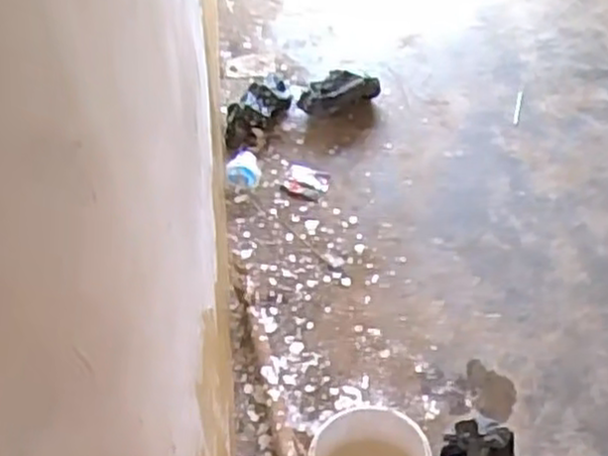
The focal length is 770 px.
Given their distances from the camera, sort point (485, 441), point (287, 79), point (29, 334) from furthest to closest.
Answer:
point (287, 79) > point (485, 441) > point (29, 334)

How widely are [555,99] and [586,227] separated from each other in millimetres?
456

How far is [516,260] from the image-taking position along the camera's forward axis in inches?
62.99

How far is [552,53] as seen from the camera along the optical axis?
2078 millimetres

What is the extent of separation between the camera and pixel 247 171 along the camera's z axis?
5.627 feet

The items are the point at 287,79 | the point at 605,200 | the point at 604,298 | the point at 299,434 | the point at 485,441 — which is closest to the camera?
the point at 485,441

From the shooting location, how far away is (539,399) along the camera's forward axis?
1.358m

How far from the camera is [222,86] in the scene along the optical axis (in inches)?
76.40

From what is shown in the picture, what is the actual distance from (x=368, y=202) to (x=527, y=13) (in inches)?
34.67

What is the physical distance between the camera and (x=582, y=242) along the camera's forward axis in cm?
161.5

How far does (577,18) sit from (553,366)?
118.5cm

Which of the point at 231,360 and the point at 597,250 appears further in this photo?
the point at 597,250

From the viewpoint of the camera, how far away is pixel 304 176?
173.1 centimetres

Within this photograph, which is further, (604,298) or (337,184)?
(337,184)

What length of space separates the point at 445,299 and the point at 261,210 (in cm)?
44.2

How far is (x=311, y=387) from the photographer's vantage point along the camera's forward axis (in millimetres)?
1409

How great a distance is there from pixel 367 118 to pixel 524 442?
870mm

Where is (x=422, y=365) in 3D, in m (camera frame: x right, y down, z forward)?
(0.224, 0.260, 1.438)

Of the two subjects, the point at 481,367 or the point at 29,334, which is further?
the point at 481,367

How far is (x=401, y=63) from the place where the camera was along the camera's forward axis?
1993 millimetres

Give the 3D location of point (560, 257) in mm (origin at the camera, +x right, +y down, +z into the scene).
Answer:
(540, 60, 1584)

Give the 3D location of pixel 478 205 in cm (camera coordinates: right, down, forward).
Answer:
(39.0, -5.0, 170.7)

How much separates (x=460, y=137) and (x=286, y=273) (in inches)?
22.92
